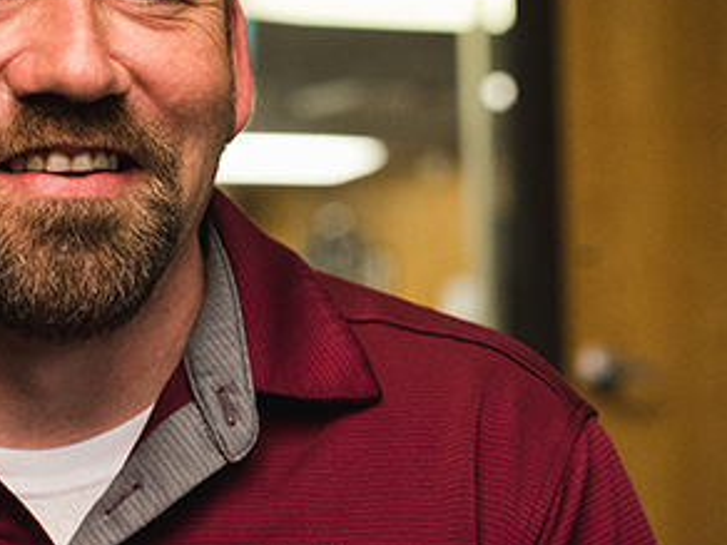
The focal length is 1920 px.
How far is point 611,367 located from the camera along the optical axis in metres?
4.40

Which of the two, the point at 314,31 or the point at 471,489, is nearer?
the point at 471,489

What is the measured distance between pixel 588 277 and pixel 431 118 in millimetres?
510

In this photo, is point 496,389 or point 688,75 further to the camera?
point 688,75

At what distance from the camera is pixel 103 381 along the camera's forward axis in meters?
1.20

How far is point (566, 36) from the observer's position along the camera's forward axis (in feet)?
14.3

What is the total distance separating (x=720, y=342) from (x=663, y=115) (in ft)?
1.79

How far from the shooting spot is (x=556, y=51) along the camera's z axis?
4359 mm

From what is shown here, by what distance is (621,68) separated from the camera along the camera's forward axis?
4.40m

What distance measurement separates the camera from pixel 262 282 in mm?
1268

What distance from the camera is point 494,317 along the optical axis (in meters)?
4.40

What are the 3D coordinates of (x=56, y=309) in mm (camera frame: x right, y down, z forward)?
(-184, 22, 1145)

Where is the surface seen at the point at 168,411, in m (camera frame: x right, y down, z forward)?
(-0.12, 0.09, 1.17)

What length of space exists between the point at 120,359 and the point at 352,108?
3150 mm

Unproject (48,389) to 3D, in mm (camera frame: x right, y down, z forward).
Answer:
(-197, 73, 1195)

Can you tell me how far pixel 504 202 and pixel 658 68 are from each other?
1.60ft

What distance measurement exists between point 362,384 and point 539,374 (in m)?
0.13

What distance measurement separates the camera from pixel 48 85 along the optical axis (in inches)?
44.1

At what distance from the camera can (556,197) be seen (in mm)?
4343

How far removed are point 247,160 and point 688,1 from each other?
1124 mm
